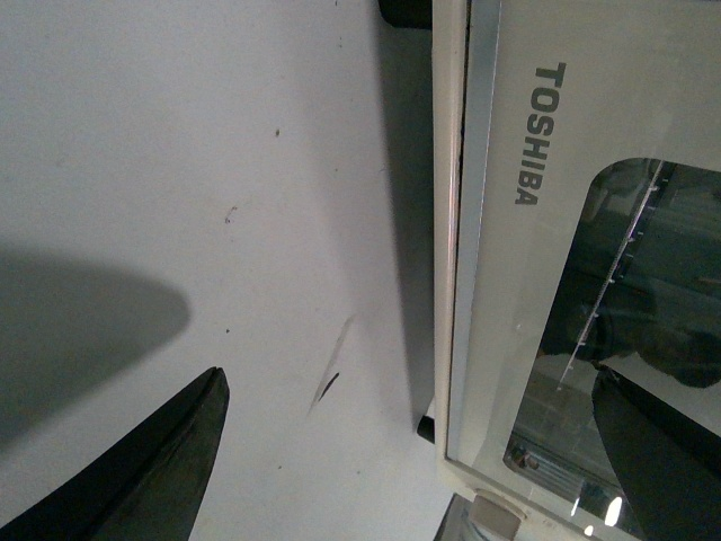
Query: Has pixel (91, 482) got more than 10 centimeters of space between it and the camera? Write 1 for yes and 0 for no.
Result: 0
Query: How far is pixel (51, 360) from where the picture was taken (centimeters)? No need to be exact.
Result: Roughly 8 centimeters
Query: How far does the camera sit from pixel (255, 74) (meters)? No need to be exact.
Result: Roughly 0.09 meters
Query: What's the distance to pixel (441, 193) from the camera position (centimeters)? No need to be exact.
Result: Roughly 13 centimeters
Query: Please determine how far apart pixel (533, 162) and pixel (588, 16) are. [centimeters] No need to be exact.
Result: Roughly 3 centimeters
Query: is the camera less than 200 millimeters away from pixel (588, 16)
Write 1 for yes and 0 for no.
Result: 1
